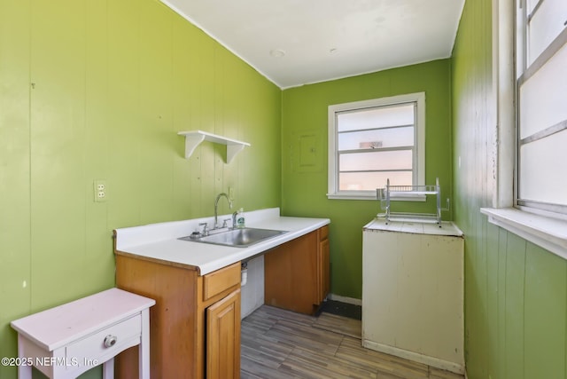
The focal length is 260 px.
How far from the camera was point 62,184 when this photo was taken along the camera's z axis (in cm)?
125

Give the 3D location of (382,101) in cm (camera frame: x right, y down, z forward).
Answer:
(104, -93, 273)

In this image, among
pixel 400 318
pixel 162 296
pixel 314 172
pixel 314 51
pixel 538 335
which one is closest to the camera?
pixel 538 335

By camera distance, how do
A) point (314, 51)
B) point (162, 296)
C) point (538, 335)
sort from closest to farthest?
point (538, 335) < point (162, 296) < point (314, 51)

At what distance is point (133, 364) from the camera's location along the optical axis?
1.31 meters

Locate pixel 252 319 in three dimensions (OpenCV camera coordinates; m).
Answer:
(-0.30, 1.25, 2.48)

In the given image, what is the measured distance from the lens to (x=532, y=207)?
34.0 inches

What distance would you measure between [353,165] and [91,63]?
7.95 ft

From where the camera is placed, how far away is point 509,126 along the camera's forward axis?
3.21 feet

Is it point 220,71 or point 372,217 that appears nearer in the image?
point 220,71

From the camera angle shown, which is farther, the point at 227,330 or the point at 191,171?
the point at 191,171

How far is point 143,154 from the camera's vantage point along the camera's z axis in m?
1.63

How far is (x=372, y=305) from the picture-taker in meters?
2.04

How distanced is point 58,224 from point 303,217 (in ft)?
7.54

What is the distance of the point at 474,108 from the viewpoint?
55.3 inches

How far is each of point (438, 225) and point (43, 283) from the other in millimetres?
2615

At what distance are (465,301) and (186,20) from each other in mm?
2781

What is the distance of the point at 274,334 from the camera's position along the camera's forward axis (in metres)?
2.23

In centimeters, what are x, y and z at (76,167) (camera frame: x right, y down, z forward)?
(-104, -11, 131)

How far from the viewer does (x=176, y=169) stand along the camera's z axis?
6.03 ft

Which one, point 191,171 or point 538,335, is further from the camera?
point 191,171

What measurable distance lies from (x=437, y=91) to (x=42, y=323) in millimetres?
3249

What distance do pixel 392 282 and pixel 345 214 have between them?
102 centimetres
